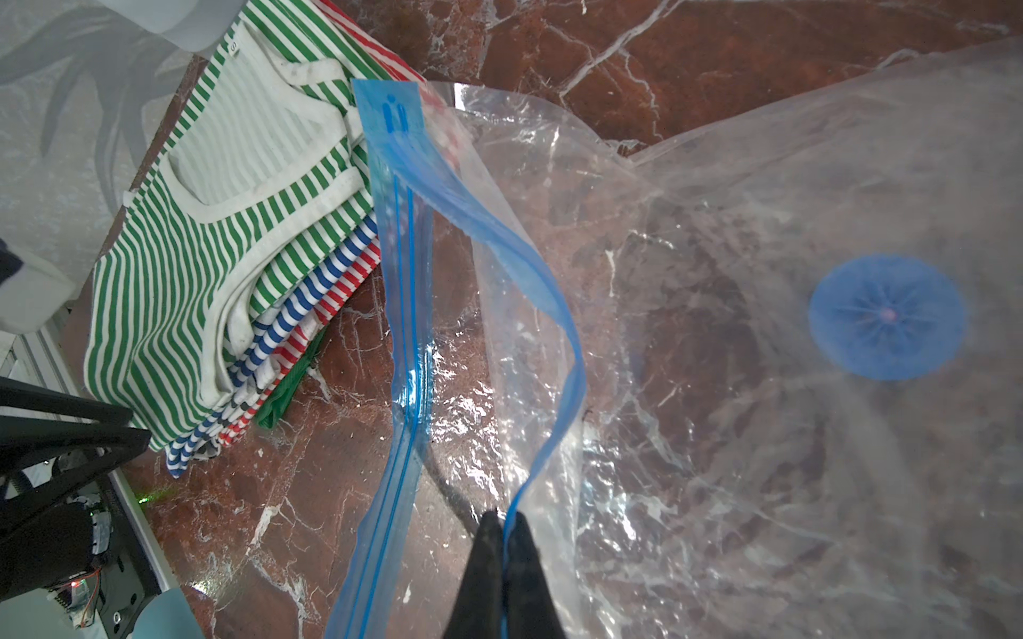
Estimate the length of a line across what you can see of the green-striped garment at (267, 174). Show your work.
Physical span ~ 28.0 cm
Edges: (133, 409), (347, 36)
Span in pixels = sqrt((347 - 133)**2 + (409 - 36)**2) = 430 px
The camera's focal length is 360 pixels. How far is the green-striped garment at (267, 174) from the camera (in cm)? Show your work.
Distance from the camera = focal length * physical span / span in pixels = 360 * 28.0 / 430 = 23.4 cm
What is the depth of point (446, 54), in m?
0.275
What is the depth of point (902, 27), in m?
0.178
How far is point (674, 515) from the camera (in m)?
0.184
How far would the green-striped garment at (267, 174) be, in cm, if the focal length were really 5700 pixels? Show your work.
Distance from the camera = focal length * physical span / span in pixels = 5700 * 28.0 / 430 = 371.2 cm
